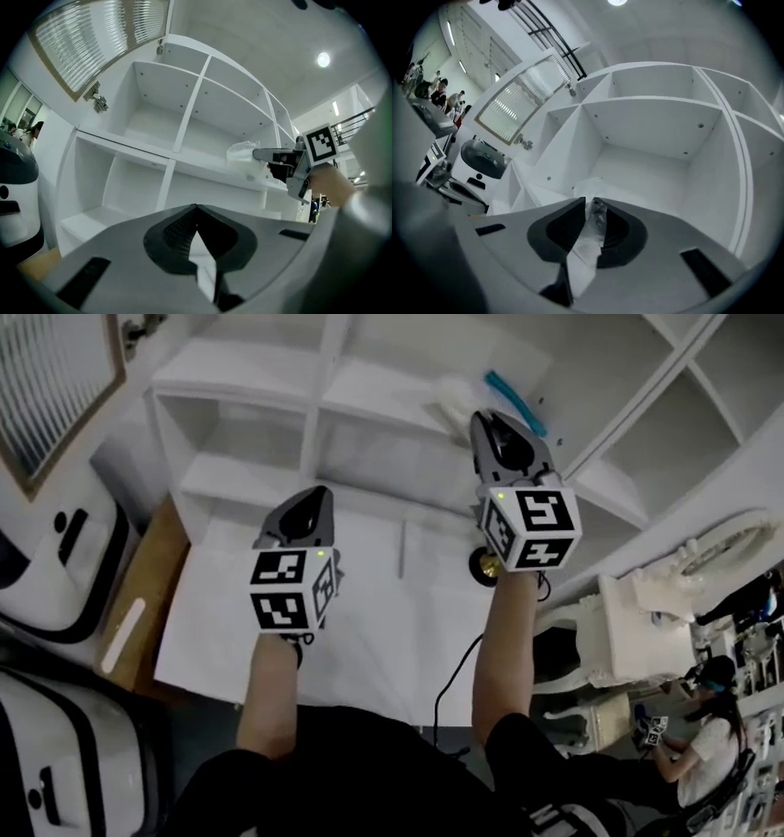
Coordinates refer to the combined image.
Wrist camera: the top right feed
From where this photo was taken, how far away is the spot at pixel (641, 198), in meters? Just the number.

0.287

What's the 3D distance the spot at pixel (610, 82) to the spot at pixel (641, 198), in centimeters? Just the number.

55.9

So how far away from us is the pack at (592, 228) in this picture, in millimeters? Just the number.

94

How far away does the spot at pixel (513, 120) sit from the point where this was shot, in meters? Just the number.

0.364

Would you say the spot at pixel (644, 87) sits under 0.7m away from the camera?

yep

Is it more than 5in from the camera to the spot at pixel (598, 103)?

yep

